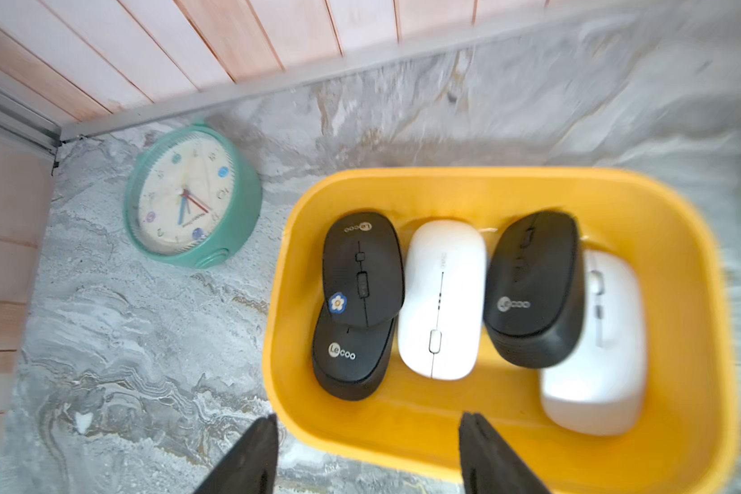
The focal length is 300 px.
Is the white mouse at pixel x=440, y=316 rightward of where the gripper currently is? Yes
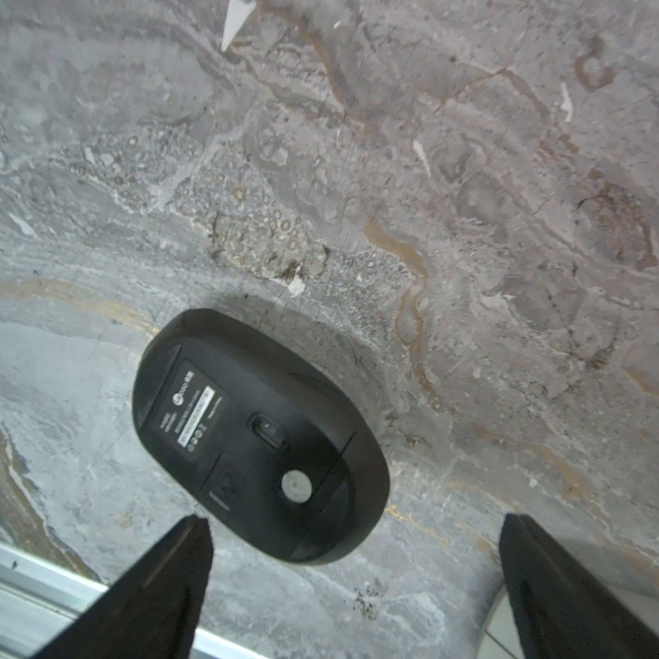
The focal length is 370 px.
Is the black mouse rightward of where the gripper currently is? No
